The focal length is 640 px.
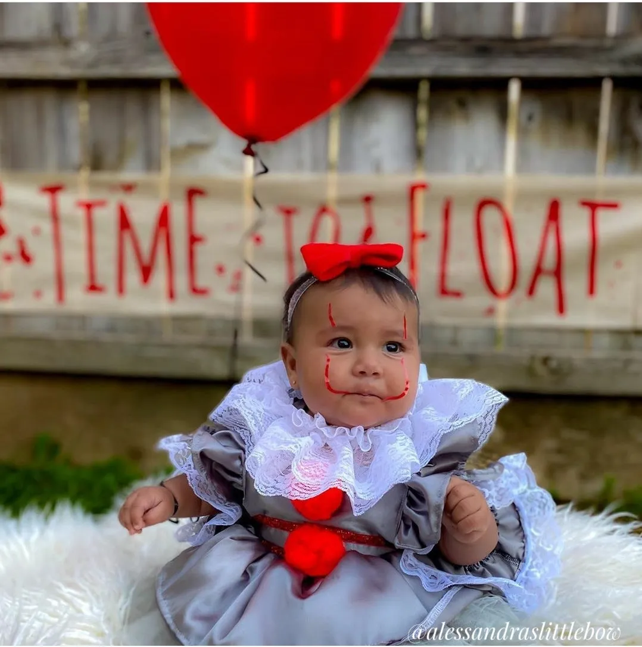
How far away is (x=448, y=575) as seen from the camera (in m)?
0.82

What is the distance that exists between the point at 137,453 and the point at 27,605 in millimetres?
951

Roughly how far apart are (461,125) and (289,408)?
41.2 inches

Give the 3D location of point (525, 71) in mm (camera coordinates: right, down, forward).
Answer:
(498, -614, 1550)

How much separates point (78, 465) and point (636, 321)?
1567mm

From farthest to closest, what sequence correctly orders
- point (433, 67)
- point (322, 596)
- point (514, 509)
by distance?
point (433, 67) → point (514, 509) → point (322, 596)

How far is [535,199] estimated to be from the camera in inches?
63.1

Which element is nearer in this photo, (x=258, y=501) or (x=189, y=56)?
(x=258, y=501)

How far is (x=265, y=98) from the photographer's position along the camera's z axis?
1.07 meters

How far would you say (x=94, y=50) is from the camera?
65.4 inches

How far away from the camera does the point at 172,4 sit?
1053 mm

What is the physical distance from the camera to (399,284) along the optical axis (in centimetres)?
84

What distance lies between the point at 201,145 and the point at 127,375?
0.66 meters

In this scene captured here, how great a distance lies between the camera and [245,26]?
3.29 ft

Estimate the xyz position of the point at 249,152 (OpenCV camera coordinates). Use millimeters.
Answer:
(-118, -282, 1050)

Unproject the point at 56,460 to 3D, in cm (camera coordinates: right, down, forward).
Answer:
(-76, 39, 183)

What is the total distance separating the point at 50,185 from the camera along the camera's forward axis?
174 centimetres

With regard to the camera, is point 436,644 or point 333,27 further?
point 333,27

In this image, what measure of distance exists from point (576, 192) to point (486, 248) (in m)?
0.26

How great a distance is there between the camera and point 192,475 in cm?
87

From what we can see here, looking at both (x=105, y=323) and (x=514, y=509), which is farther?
(x=105, y=323)

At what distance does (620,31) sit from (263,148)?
93 centimetres

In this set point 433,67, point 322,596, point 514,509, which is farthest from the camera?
point 433,67
